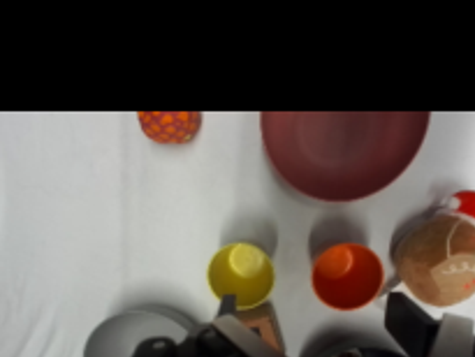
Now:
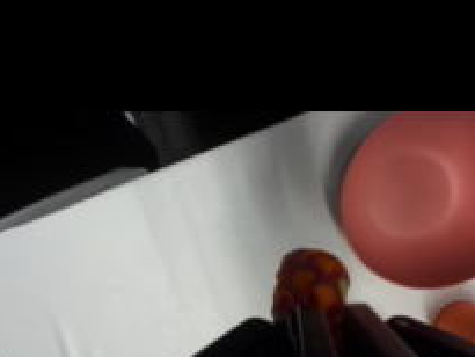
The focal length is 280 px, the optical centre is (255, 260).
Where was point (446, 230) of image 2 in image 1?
[350, 170]
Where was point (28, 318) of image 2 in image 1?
out of view
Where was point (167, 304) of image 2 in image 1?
[87, 141]
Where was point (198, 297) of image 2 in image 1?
[118, 146]
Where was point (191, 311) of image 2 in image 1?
[107, 157]
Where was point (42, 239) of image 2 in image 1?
out of view
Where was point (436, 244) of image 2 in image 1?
[338, 178]
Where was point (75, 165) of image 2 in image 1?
out of view
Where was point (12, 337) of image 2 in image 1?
out of view
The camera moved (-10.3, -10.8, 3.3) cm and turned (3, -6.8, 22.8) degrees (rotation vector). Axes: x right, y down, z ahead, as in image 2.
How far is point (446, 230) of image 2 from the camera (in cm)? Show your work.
Same point in image 1: (350, 170)
Lens distortion: small
Corrected for the turn = (350, 170) rotated by (-3, 6.8, -22.8) degrees = (344, 146)
Parallax in x = 344 - 446 = -102 px
Pixels from centre = 344 - 255 = 89 px
Depth = (focal length × move right - pixels from centre × move ahead) / parallax = (280 × (-10.3) - 89 × 3.3) / (-102) = (-2884 - 293.7) / (-102) = -3177.7 / (-102) = 31.2 cm
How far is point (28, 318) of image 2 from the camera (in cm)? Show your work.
Same point in image 1: out of view, so can't triangulate
Estimated depth ≈ 39.8 cm
